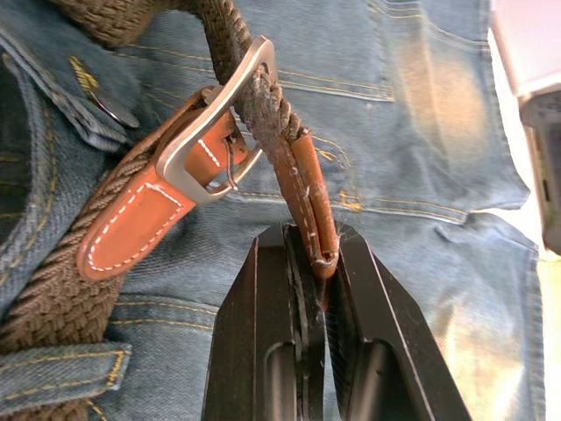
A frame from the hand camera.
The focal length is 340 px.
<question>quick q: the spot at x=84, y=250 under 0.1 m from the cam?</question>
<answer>yep</answer>
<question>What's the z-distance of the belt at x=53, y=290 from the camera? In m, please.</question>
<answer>roughly 0.08 m</answer>
